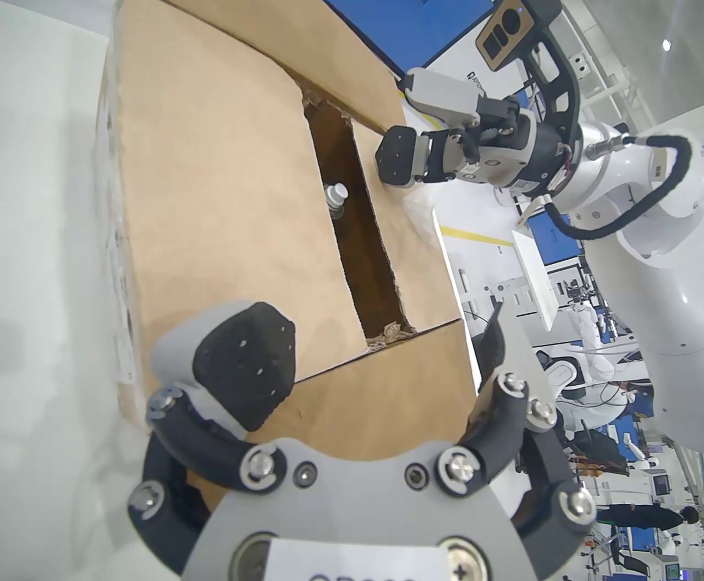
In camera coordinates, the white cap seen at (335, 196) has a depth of 27.2 cm.
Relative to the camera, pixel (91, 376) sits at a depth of 18.6 cm.
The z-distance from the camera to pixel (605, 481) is 329.1 cm.
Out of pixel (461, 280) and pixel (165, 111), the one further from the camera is pixel (461, 280).
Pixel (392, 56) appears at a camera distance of 239.7 cm.
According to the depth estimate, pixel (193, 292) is 10.7 cm from the camera.
